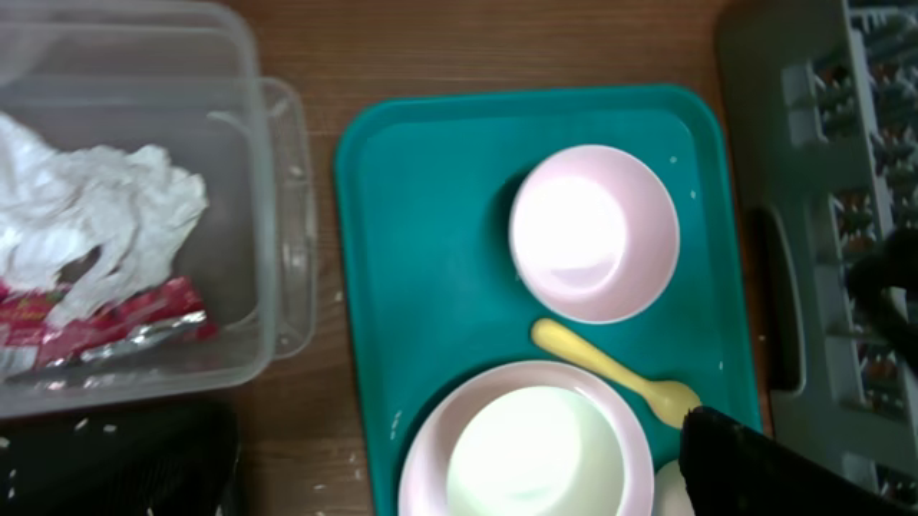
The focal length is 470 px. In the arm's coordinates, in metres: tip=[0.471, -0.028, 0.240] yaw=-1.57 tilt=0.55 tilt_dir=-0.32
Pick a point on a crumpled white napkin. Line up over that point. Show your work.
Crumpled white napkin: pixel (101, 215)
Spot straight below the gripper: (393, 327)
Gap right in the image ≈ -0.173 m
Gap up in the image ≈ 0.068 m
Image right, in the arm's axes = (cos(yaw), sin(yaw)) = (cos(-1.57), sin(-1.57)) = (0.001, -1.000)
Image up, in the arm's axes = (-sin(yaw), cos(yaw)) = (1.000, 0.001)
Move = gap right * image right + gap up * image up = -0.173 * (0.001, -1.000) + 0.068 * (1.000, 0.001) = (0.068, 0.173) m
New position = tip + move = (0.471, -0.028) + (0.068, 0.173) = (0.539, 0.145) m
Distance to move = sqrt(0.068^2 + 0.173^2) = 0.186 m
Lined up already (within 0.02 m)? 0.186 >= 0.02, so no
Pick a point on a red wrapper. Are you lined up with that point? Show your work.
Red wrapper: pixel (115, 323)
Spot straight below the gripper: (393, 327)
Gap right in the image ≈ -0.161 m
Gap up in the image ≈ 0.005 m
Image right, in the arm's axes = (cos(yaw), sin(yaw)) = (cos(-1.57), sin(-1.57)) = (0.001, -1.000)
Image up, in the arm's axes = (-sin(yaw), cos(yaw)) = (1.000, 0.001)
Move = gap right * image right + gap up * image up = -0.161 * (0.001, -1.000) + 0.005 * (1.000, 0.001) = (0.005, 0.161) m
New position = tip + move = (0.471, -0.028) + (0.005, 0.161) = (0.476, 0.133) m
Distance to move = sqrt(0.005^2 + 0.161^2) = 0.161 m
Lined up (within 0.02 m)? 0.161 >= 0.02, so no
